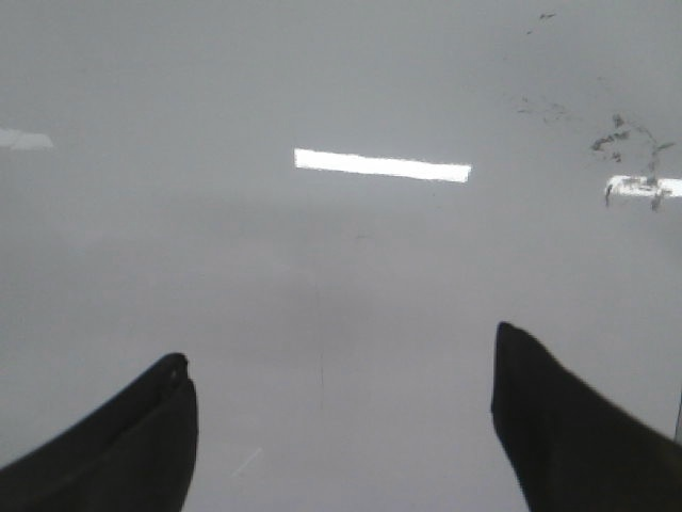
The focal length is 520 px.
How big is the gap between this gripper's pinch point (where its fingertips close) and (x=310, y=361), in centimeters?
23.6

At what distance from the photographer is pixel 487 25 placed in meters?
0.327

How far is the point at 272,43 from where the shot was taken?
32.8 cm

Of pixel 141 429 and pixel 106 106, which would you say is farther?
pixel 106 106

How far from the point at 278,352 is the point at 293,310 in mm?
30

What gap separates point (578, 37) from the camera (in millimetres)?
327

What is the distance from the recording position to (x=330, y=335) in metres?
0.345

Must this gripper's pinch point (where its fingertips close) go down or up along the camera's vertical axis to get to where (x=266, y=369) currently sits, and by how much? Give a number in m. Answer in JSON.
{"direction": "down", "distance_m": 0.051}

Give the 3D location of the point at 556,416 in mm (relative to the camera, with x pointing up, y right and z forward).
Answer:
(-28, 36, 87)

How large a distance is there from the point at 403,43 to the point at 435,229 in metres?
0.118

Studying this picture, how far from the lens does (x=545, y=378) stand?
3.75 inches

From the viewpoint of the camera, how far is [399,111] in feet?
1.090

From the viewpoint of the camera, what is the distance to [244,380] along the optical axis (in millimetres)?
349

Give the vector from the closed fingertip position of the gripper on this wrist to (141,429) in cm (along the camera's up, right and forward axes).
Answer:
(0.1, -3.5, -2.9)

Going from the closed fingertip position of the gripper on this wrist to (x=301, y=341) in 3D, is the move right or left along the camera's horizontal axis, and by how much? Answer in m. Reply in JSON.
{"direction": "left", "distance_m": 0.027}

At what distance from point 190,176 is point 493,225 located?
0.647 feet

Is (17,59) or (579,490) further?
(17,59)

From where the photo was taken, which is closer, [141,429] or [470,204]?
[141,429]

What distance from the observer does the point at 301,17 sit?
0.326 meters

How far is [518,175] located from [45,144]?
0.301 metres

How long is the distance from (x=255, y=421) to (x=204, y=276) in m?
0.103

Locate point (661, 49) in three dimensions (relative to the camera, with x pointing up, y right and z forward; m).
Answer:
(0.120, 0.200, 0.327)

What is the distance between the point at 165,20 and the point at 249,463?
0.292m

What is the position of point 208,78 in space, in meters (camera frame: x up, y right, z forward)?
(0.104, -0.081, 0.331)

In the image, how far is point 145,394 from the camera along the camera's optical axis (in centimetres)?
9.3
